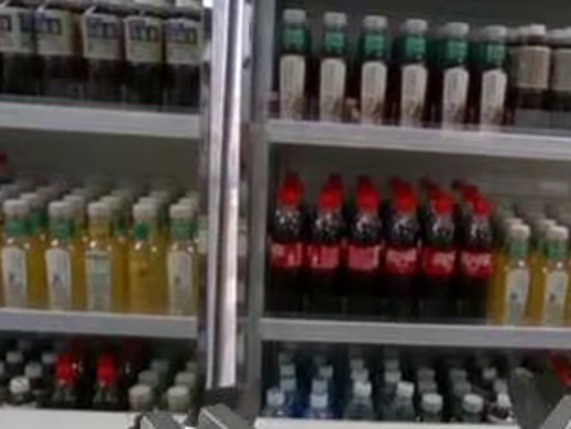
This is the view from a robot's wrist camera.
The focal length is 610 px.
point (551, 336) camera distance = 108.5 cm
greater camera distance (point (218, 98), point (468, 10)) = point (468, 10)
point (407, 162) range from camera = 141.2 cm
